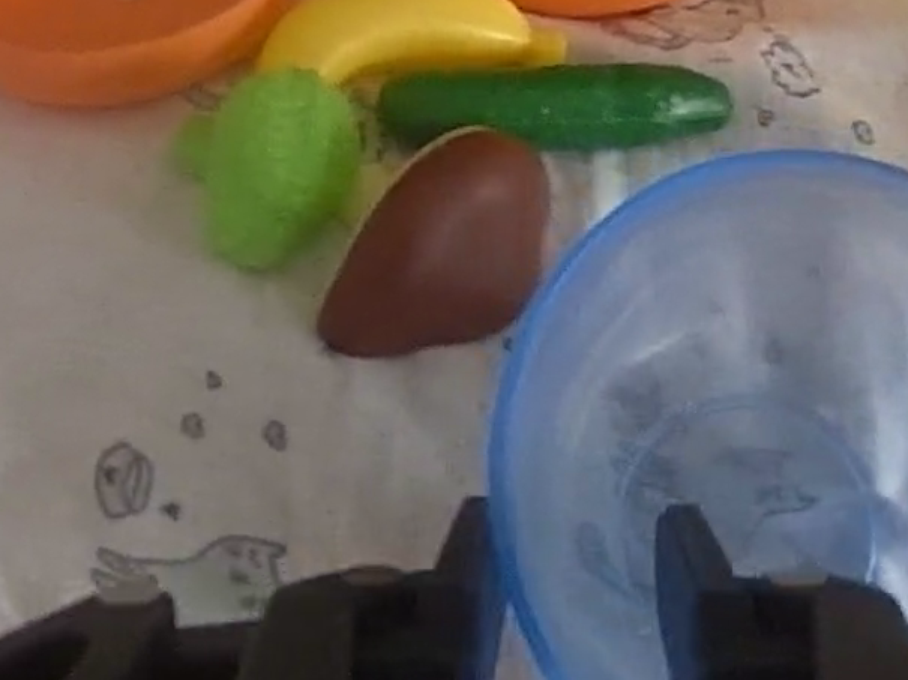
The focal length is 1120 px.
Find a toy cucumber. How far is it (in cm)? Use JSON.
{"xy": [559, 104], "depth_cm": 23.2}
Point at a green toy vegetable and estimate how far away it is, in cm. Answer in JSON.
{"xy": [281, 168], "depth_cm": 19.9}
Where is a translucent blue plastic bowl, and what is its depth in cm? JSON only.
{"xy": [806, 439], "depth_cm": 18.6}
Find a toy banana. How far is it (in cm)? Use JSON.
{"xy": [401, 26], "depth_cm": 22.7}
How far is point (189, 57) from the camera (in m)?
0.220
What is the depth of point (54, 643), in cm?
8.4
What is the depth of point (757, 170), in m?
0.170
